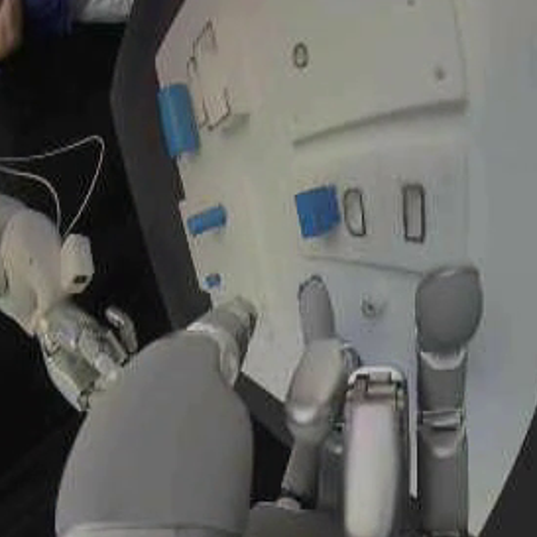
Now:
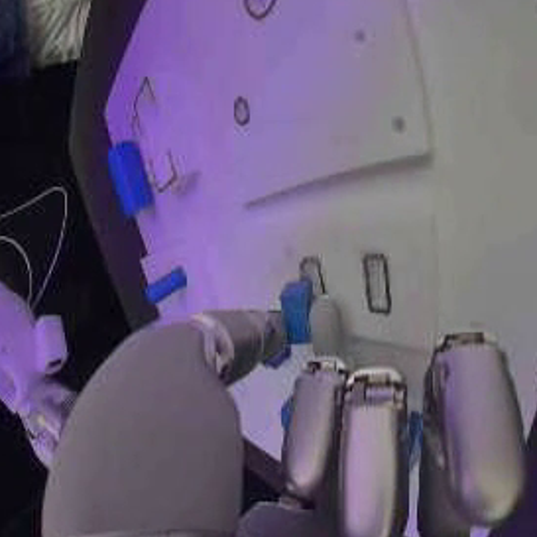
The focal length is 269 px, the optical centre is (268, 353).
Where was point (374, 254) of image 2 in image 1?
[413, 185]
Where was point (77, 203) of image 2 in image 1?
[114, 149]
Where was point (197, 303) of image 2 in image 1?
[235, 241]
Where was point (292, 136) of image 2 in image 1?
[345, 79]
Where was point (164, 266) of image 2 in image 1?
[206, 201]
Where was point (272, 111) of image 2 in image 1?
[329, 57]
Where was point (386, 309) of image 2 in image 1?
[420, 238]
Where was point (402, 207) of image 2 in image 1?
[439, 146]
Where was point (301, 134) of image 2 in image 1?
[354, 78]
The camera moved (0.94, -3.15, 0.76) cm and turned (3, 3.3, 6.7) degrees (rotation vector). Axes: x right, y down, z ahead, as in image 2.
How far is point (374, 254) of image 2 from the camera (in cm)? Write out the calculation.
Match in image 1: (413, 185)
Lens distortion: too large to triangulate
Estimated depth ≈ 10.8 cm
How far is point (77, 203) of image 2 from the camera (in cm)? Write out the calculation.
Match in image 1: (114, 149)
Lens distortion: too large to triangulate
Estimated depth ≈ 45.7 cm
